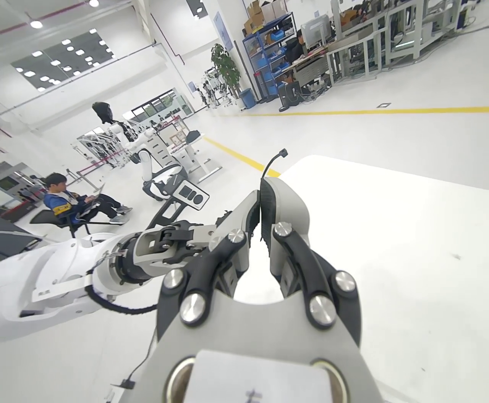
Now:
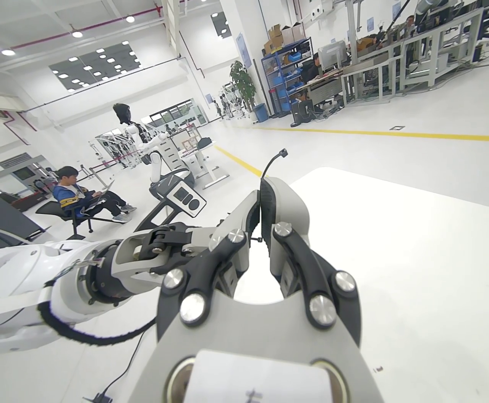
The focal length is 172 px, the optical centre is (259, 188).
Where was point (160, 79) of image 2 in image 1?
[136, 70]
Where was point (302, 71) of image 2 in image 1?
[286, 50]
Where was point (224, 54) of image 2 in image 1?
[202, 36]
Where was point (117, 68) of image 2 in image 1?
[89, 60]
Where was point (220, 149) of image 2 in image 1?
[210, 140]
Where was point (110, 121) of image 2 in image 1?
[90, 120]
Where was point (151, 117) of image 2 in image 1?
[133, 112]
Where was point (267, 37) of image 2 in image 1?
[247, 15]
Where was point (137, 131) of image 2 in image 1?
[121, 130]
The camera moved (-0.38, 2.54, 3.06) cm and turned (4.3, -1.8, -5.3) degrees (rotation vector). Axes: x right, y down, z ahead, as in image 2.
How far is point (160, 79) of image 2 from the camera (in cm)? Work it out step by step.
Match in image 1: (136, 70)
Lens distortion: small
Corrected for the turn = (136, 70) rotated by (-4.3, 1.8, 5.3) degrees = (160, 80)
Parallax in y = 80 - 79 = 1 px, too small to triangulate
Depth ≈ 568.7 cm
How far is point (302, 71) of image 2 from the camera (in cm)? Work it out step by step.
Match in image 1: (286, 50)
Lens distortion: small
Corrected for the turn = (286, 50) rotated by (-4.3, 1.8, 5.3) degrees = (301, 72)
Parallax in x = 301 - 302 = -1 px, too small to triangulate
Depth ≈ 407.2 cm
